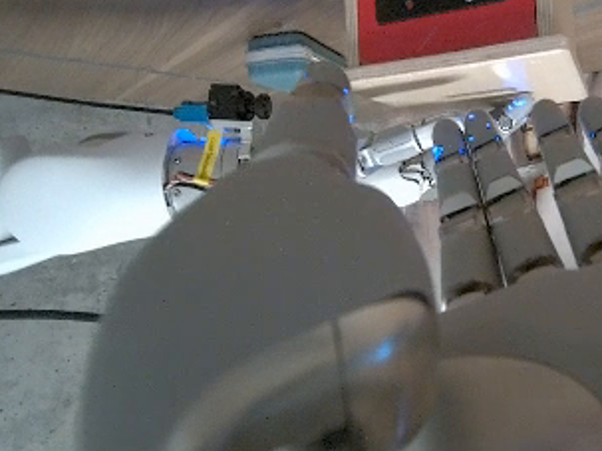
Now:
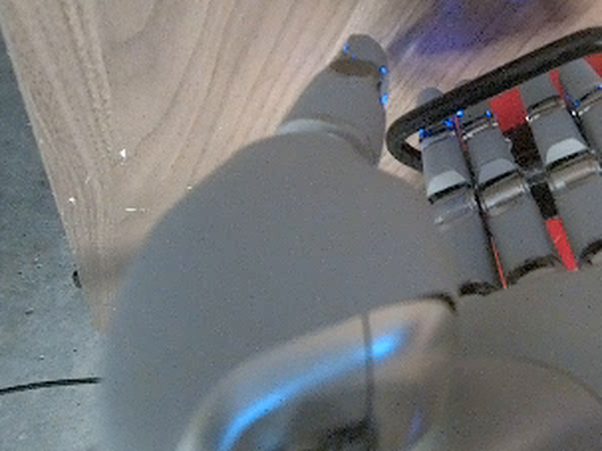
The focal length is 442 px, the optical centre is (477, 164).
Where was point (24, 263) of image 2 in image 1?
out of view
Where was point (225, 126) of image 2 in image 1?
out of view
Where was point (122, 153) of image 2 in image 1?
out of view
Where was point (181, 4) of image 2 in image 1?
out of view
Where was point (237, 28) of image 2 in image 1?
out of view
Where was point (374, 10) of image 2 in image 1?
out of view
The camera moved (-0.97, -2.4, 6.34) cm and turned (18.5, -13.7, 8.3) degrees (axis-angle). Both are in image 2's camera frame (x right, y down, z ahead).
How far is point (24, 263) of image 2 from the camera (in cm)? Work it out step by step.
Same point in image 1: out of view, so can't triangulate
Depth by eye ≈ 64.4 cm
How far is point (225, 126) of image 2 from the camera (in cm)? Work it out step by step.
Same point in image 1: out of view, so can't triangulate
Depth by eye ≈ 23.1 cm
